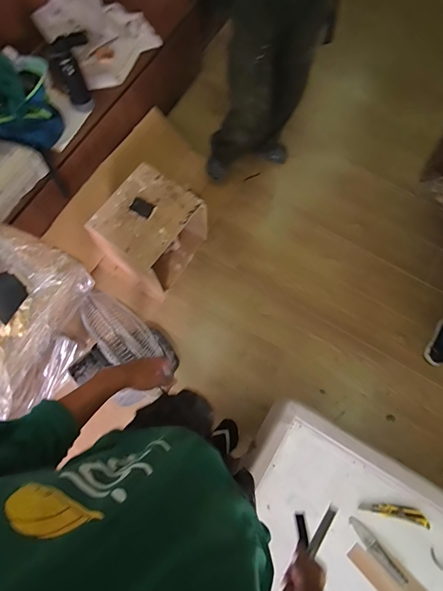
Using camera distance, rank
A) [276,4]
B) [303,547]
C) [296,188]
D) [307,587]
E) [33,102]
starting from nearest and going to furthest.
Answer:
[307,587]
[303,547]
[276,4]
[33,102]
[296,188]

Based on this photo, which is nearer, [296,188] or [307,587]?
[307,587]

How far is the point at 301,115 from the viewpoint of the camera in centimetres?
200.5

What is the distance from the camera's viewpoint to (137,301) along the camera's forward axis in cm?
158.8

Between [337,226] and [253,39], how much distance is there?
892 millimetres

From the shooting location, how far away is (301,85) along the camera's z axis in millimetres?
1293

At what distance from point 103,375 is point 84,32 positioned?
1.522m

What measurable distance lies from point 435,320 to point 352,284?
1.190 feet

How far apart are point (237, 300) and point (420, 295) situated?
77.6 centimetres

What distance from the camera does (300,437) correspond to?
3.630 ft

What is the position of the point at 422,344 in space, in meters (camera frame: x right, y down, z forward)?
(0.858, 0.209, 1.505)

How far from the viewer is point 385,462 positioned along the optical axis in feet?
3.557

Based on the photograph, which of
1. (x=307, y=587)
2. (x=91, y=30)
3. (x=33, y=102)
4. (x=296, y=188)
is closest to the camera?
(x=307, y=587)

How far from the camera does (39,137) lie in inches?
49.09

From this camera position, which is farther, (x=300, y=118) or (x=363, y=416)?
(x=300, y=118)

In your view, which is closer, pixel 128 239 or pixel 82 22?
pixel 128 239

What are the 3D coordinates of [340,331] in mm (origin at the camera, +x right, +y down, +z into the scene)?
(519, 154, 1531)

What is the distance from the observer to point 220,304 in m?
1.537

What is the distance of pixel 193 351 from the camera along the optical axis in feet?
4.889

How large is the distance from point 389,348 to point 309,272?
0.475 meters

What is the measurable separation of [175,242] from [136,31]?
87.5cm

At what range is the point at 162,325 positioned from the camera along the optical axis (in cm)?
151.1

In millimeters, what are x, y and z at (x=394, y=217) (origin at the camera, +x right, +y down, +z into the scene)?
(832, -376, 1691)
